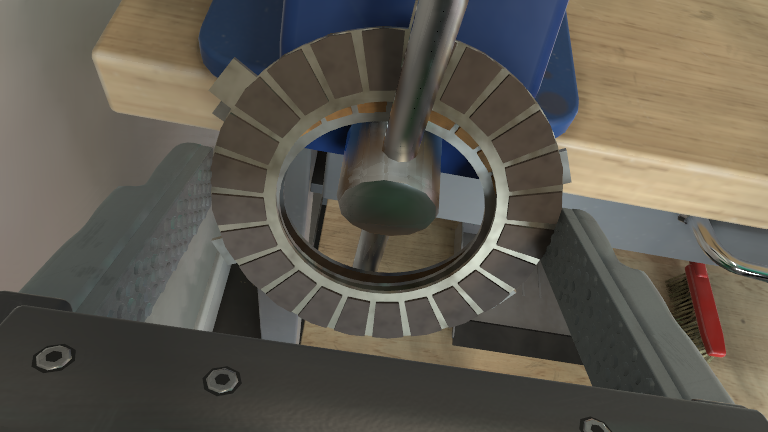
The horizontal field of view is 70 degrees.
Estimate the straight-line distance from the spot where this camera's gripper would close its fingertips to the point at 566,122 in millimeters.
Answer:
114

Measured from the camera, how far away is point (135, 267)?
0.108 m

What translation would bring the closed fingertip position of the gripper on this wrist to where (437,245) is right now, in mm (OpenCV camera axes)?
(94, 55, 794)

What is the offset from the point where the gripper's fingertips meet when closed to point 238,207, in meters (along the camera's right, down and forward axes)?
(-0.044, 0.001, -0.002)

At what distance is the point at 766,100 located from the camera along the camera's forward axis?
28.9 cm

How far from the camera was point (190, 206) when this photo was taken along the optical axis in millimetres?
139

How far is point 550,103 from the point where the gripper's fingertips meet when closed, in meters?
0.114

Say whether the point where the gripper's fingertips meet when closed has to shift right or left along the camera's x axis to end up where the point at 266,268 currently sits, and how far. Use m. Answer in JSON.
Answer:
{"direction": "left", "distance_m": 0.038}

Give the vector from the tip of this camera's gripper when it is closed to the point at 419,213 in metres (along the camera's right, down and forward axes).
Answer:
(0.010, 0.002, -0.010)

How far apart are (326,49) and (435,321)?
96mm

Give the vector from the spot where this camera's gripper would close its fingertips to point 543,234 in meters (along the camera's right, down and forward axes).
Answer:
(0.048, 0.009, 0.001)

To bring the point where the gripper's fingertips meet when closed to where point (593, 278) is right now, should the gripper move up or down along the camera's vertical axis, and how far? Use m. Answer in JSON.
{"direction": "down", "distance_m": 0.019}

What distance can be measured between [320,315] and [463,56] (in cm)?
9.7

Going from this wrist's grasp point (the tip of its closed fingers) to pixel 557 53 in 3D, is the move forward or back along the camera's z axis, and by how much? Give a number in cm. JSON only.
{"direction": "forward", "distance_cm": 9.4}

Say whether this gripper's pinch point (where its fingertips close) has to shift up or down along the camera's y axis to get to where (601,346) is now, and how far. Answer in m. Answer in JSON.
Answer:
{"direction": "down", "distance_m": 0.034}

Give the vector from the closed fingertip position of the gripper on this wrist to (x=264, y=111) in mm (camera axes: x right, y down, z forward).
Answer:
(-33, -25, -18)

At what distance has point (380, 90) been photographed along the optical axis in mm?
143

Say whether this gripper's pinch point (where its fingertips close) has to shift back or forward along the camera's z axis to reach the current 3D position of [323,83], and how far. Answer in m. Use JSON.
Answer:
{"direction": "back", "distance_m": 0.021}

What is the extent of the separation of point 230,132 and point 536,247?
3.82 inches

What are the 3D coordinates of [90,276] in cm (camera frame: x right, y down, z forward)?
(-5.3, 1.1, 9.9)
